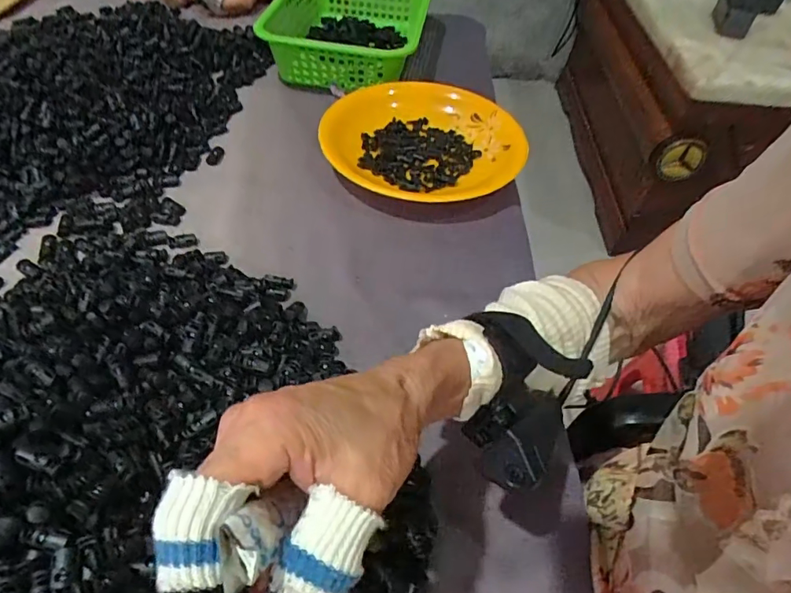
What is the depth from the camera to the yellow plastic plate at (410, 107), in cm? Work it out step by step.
Edge pixels: (318, 142), (528, 142)
Physical size across the view ≈ 25.4 cm
Size in the image = 528 − 318 = 210 px
Focal length ≈ 500 px
Distance from the camera = focal length × physical size ÷ size in the image = 500 × 25.4 ÷ 210 = 60.5 cm
